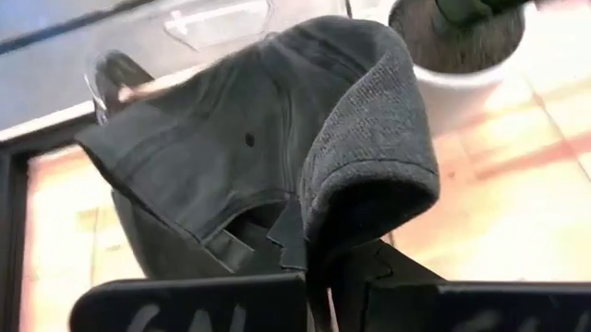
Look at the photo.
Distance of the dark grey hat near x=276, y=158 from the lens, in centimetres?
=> Depth: 16.3 centimetres.
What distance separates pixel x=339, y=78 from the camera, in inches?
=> 5.2 inches or so.
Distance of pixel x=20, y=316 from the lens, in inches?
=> Estimated at 9.6 inches.
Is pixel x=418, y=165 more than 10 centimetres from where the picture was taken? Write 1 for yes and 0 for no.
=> 0
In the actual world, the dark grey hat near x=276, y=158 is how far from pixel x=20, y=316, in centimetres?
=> Just about 26.2 centimetres.
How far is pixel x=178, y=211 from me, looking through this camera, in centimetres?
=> About 17.1 centimetres.
